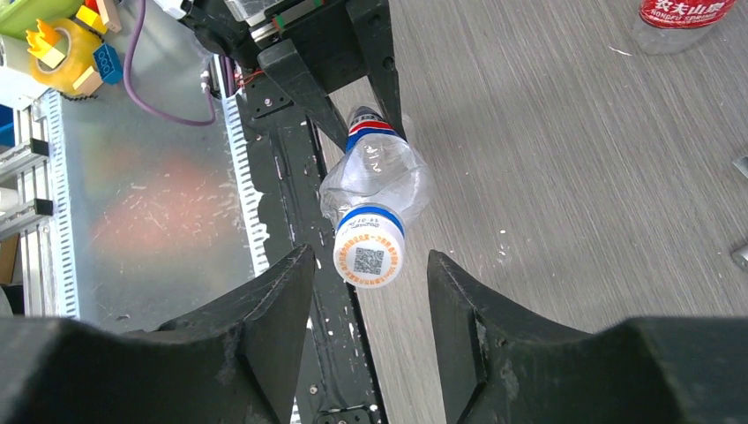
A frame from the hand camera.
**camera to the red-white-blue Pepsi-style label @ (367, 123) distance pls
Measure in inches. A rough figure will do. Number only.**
10

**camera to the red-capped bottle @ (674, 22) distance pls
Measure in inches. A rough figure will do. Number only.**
14

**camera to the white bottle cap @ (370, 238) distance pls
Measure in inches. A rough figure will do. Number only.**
6

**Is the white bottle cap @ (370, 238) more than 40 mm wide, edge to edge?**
No

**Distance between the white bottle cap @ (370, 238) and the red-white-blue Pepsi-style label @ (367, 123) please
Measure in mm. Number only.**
119

